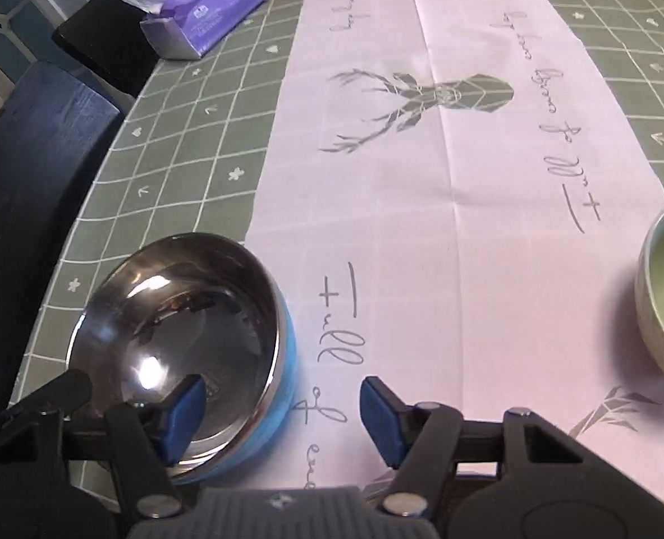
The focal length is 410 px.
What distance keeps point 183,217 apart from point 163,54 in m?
0.321

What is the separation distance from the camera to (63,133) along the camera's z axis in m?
0.410

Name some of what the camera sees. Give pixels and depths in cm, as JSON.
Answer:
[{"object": "tissue pack", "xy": [206, 0], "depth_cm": 43.3}, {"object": "pale deer-print runner", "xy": [458, 143], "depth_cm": 28.3}]

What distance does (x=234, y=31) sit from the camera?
18.89 inches

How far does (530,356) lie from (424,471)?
16.0 centimetres

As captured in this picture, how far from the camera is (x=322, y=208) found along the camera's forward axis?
0.943 feet

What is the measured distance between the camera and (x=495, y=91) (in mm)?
300

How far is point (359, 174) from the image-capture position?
0.959ft

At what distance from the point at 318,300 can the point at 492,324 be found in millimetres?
103

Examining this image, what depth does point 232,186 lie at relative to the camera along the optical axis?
1.066ft

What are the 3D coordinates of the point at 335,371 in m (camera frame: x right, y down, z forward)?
(0.002, 0.056, 0.228)

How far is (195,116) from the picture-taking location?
39.5 cm

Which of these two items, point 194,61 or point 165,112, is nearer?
point 165,112

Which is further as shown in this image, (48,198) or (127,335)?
(48,198)

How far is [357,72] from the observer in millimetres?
354

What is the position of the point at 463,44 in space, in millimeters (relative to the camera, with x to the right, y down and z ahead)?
(128, -209, 340)

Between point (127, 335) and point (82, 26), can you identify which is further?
point (82, 26)

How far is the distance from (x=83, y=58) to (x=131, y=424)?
0.581m
